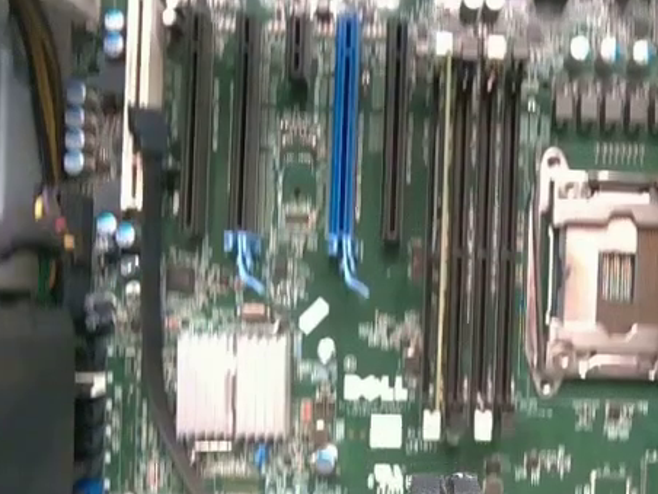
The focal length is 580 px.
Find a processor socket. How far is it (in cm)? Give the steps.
Location: (616, 255)
Endpoints: (614, 378), (618, 172)
Size in pixels = √((618 − 614)² + (378 − 172)²) = 206 px
Physical size ≈ 8.6 cm
Distance = focal length × physical size ÷ size in pixels = 580 × 8.6 ÷ 206 = 24.2 cm
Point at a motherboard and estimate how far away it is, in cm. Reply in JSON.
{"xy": [460, 249], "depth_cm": 23.9}
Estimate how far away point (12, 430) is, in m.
0.181
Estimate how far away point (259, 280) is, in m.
0.240
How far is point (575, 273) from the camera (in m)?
0.241
